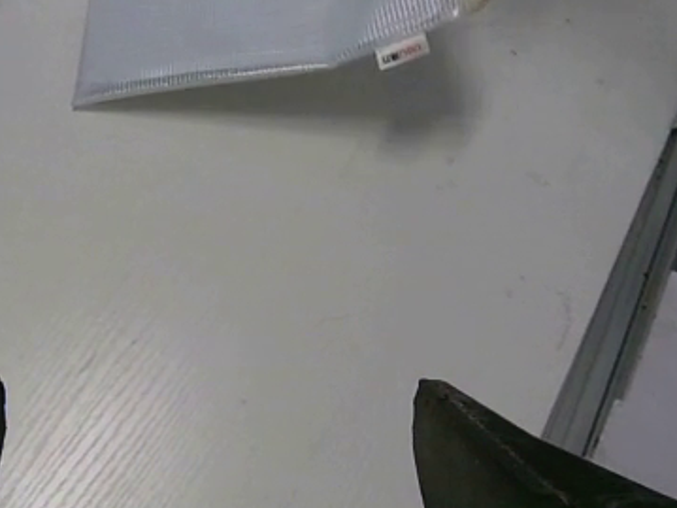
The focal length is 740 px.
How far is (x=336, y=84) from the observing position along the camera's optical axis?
1.516 feet

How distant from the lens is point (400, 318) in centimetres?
39.4

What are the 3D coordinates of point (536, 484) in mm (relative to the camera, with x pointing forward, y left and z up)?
(92, -24, -28)

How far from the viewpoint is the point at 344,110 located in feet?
1.486

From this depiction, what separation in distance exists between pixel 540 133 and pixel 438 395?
1.200ft

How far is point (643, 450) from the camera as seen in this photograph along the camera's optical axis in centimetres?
38.0

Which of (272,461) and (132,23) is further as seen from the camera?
(132,23)

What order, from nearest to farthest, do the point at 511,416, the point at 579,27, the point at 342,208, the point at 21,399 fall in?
1. the point at 21,399
2. the point at 511,416
3. the point at 342,208
4. the point at 579,27

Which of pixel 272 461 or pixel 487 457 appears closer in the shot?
pixel 487 457

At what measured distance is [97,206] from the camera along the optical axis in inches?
15.41

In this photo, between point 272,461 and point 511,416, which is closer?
point 272,461

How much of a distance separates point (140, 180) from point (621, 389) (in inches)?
10.85

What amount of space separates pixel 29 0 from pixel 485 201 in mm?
303

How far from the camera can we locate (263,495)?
0.335 metres

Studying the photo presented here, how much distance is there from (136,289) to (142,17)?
187 millimetres

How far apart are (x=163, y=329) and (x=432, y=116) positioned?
0.692ft

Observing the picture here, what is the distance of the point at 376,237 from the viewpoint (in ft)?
1.362

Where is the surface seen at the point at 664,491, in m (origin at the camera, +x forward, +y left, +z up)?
(0.371, -0.156, -0.115)

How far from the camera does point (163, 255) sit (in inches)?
15.15

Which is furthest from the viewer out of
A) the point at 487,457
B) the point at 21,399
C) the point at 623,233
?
the point at 623,233

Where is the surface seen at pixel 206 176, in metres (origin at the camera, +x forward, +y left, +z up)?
(0.414, 0.074, 0.043)

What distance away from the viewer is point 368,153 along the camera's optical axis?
44.1cm

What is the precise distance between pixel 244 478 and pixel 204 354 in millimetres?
65
